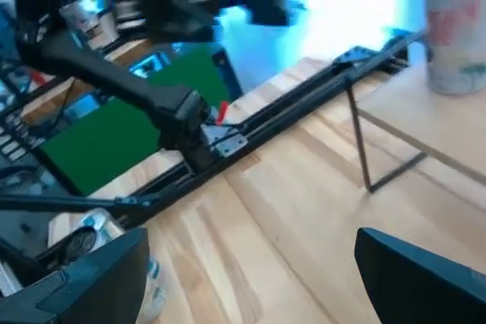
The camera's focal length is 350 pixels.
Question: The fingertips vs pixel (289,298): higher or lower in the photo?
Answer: higher

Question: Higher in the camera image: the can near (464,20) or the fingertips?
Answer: the can near (464,20)

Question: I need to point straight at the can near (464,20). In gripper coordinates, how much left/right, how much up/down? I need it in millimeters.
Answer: 174 millimeters to the right, then 85 millimeters up

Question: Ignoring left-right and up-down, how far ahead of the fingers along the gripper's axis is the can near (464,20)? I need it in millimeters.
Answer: 201 millimeters

